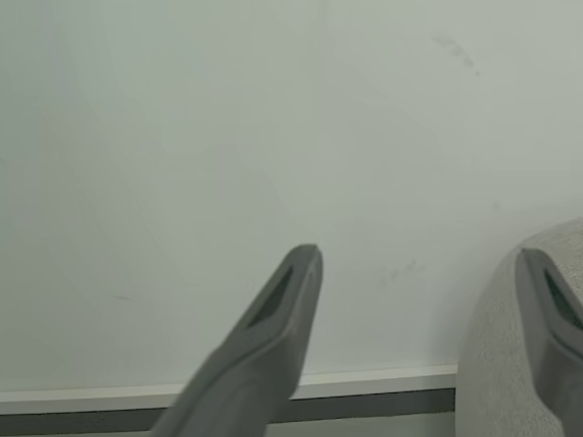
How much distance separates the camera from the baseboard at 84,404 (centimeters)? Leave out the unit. 63.7
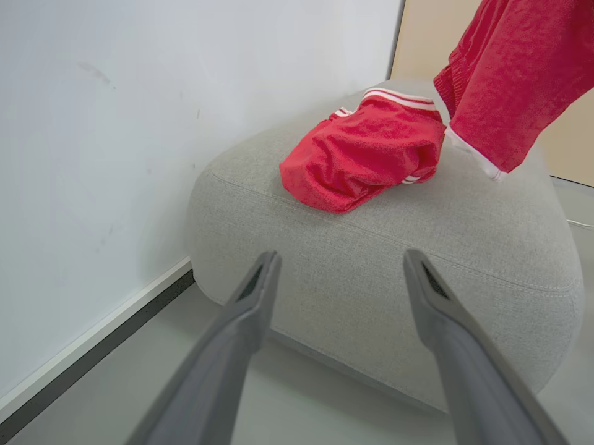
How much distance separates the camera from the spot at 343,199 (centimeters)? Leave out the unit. 35.5
